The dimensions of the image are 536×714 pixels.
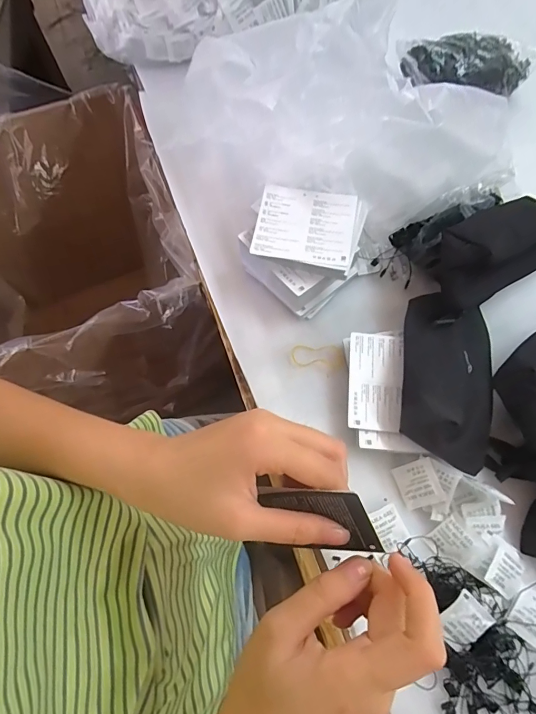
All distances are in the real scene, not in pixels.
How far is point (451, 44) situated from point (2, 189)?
2.598 feet

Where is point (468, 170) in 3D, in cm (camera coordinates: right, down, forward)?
(21.9, -20.2, 44.7)

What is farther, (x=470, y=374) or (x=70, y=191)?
(x=70, y=191)

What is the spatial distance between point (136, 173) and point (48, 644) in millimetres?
903

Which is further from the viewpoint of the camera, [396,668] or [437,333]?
[437,333]

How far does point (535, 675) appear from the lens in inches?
12.85

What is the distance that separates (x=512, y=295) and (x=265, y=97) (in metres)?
0.35

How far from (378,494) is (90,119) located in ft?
2.92

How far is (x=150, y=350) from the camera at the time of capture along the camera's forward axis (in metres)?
0.74

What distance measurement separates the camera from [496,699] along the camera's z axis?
0.32 metres

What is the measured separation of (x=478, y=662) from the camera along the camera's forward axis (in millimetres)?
325

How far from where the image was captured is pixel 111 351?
0.71m

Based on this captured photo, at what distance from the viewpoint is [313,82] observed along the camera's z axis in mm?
412

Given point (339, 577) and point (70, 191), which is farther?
point (70, 191)

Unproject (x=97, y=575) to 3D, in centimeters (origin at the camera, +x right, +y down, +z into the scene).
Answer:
(-11.8, 15.2, 27.9)

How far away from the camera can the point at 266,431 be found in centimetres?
21.4

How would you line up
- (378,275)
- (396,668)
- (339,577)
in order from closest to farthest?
(396,668) < (339,577) < (378,275)

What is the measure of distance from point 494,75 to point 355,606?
25.83 inches

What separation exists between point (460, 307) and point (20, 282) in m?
1.03

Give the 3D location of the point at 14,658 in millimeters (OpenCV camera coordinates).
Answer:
(-134, 160, 213)

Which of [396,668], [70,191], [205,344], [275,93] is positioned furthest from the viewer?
[70,191]

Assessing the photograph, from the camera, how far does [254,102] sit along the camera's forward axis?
1.468 feet

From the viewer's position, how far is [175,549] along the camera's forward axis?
325 mm
